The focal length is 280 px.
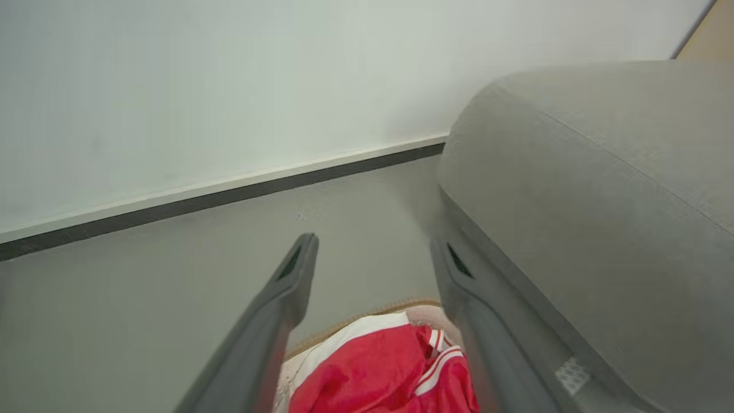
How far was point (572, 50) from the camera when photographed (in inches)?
32.16

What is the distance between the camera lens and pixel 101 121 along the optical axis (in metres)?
0.456

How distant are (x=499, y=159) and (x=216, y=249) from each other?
0.578m

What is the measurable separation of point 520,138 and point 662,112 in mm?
210

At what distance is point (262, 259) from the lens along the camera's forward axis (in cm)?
58.2

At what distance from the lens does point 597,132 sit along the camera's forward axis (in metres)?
0.380

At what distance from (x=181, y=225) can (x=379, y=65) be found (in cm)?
56.5

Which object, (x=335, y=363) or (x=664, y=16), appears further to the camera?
(x=664, y=16)

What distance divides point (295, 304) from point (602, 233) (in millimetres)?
422

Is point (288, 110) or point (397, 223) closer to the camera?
point (288, 110)

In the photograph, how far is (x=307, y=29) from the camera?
1.641ft

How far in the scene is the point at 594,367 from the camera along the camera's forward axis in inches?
16.57

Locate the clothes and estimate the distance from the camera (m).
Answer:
[378,367], 0.318 m

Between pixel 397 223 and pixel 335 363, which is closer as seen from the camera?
pixel 335 363

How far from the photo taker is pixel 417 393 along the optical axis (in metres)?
0.330

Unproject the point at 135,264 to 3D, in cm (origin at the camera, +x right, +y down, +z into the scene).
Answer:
(-46.1, 9.0, 54.5)

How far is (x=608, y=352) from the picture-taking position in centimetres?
37.8

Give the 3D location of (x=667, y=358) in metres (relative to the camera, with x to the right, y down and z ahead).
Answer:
(0.360, 0.167, 0.314)
